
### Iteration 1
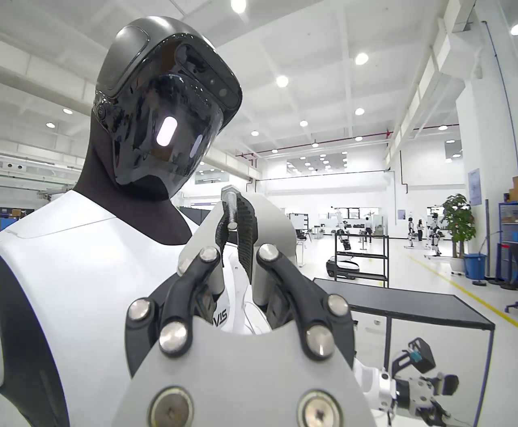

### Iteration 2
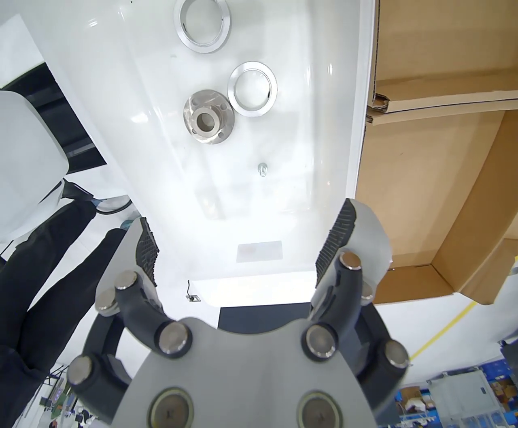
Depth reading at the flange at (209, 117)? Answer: roughly 0.7 ft
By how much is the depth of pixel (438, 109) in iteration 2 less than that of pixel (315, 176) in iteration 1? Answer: 23.5 ft
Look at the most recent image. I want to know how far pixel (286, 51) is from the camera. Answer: roughly 0.6 ft
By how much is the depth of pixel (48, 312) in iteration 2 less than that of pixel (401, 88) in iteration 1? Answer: 12.0 ft
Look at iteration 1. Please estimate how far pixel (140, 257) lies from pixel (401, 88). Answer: roughly 20.5 ft
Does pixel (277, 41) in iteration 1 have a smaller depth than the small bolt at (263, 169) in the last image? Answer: no
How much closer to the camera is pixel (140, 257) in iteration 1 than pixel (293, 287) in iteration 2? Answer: 0.7 ft
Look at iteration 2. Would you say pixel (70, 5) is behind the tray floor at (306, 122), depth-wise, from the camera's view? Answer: no
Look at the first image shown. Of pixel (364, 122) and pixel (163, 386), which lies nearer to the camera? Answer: pixel (163, 386)
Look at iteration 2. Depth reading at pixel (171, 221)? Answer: roughly 0.7 ft
